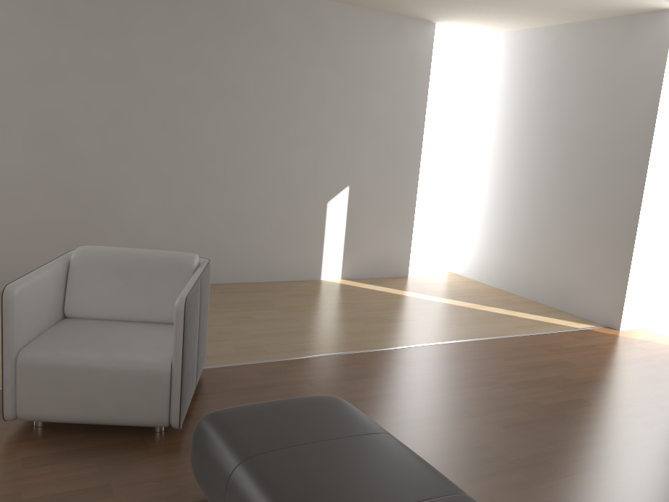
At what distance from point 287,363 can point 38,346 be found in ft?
5.04

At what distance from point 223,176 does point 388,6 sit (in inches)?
84.2

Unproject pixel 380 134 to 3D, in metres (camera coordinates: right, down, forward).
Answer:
(0.46, -1.14, 6.33)

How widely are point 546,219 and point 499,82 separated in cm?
156

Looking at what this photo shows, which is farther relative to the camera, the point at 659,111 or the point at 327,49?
the point at 327,49

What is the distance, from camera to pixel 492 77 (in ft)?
22.0

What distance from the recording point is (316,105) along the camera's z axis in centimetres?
593

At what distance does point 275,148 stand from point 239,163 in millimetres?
371

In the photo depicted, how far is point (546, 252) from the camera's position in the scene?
607cm

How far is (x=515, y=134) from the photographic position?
21.0ft

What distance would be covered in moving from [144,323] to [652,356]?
12.0 feet

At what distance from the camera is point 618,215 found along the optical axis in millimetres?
5391

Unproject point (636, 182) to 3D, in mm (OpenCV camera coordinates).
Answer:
(2472, -560, 5239)

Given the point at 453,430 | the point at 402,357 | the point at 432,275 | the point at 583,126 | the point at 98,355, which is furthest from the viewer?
the point at 432,275

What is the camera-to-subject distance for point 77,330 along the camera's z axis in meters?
3.07

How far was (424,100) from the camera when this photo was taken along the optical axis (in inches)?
256

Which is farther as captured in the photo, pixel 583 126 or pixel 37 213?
pixel 583 126

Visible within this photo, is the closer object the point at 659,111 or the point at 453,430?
the point at 453,430

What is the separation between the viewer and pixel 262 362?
3.91m

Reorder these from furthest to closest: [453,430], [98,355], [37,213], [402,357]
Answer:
[37,213], [402,357], [453,430], [98,355]

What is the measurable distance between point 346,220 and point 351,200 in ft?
0.70

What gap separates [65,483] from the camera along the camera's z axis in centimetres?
245

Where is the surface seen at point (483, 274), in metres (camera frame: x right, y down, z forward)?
(1.59, 0.25, 6.83)
